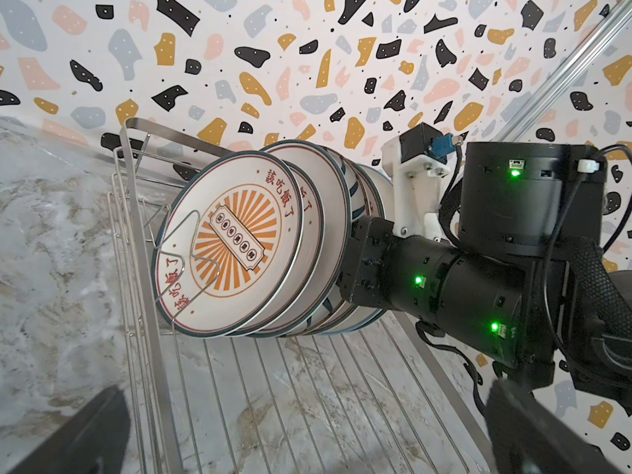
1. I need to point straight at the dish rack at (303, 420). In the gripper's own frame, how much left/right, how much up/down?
Move the gripper 0.1 in left and 11.2 in down.
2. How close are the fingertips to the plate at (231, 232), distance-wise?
11.3 in away.
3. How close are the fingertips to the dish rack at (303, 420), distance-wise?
13.3 in away.
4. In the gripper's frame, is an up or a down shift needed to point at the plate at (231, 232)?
To aim directly at the plate at (231, 232), the end effector must shift, in its own frame, down.
